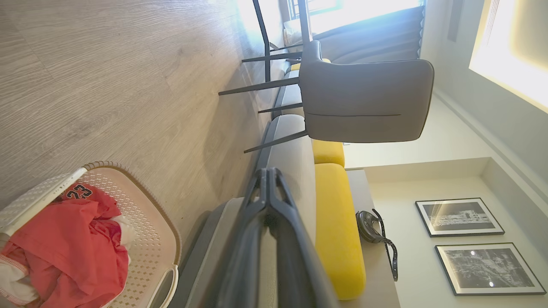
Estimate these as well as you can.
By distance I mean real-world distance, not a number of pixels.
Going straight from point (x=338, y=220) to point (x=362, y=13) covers 3.6 m.
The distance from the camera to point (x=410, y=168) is 2.5 m.
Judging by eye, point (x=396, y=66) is 0.8 m from the camera.
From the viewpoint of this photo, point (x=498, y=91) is 2.3 m away.
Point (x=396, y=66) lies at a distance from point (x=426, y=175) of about 2.4 m.
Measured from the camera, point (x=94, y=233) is 0.4 m away.
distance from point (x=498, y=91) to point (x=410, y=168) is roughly 1.4 m
